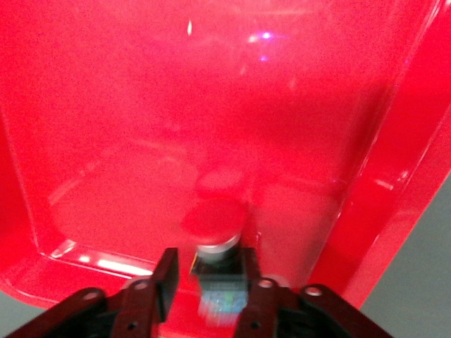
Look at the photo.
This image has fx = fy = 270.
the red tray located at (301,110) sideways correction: Right: 0.05 meters.
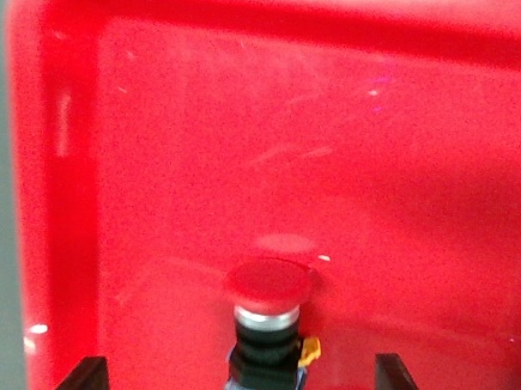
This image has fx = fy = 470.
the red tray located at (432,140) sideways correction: Right: 0.07 meters.
